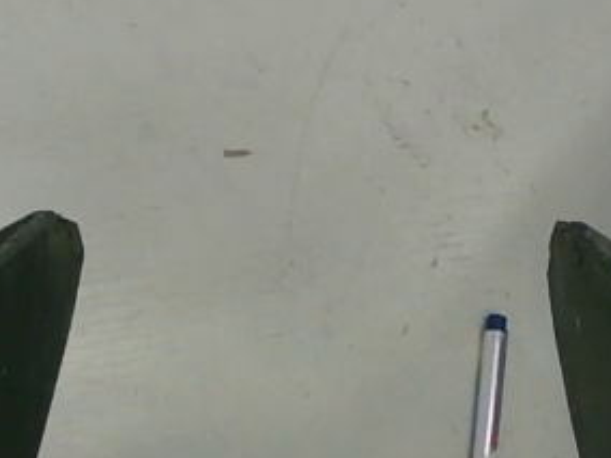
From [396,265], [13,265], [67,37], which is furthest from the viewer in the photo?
[396,265]

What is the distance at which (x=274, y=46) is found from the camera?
414mm

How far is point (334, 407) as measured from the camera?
39.1 cm

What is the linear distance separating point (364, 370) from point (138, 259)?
0.10m

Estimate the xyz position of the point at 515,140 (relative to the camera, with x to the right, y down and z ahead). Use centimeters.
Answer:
(10.2, -4.3, 44.6)

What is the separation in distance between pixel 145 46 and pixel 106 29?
1.8cm

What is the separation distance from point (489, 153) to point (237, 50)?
129 mm

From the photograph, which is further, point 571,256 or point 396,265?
point 396,265

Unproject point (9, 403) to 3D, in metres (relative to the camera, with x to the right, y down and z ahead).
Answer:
(-0.039, 0.022, 0.126)

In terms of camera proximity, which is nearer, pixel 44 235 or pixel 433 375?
pixel 44 235

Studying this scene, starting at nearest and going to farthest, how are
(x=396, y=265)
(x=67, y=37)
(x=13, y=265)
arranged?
(x=13, y=265)
(x=67, y=37)
(x=396, y=265)

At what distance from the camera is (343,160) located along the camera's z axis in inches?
16.30

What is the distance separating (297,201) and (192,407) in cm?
9.6

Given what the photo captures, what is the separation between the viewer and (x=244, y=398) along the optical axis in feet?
1.25

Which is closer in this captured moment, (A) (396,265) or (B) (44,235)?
(B) (44,235)

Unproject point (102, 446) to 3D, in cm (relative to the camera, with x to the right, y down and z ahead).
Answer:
(-7.5, 8.0, 35.9)

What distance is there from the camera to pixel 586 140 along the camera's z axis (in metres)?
0.46

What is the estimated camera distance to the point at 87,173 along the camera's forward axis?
37.6 cm

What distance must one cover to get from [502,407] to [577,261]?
11.76 inches

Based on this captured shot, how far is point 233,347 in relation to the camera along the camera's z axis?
1.254 feet

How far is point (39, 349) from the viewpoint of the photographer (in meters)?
0.14

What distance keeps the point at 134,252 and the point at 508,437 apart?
181mm

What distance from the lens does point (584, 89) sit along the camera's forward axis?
1.527 feet
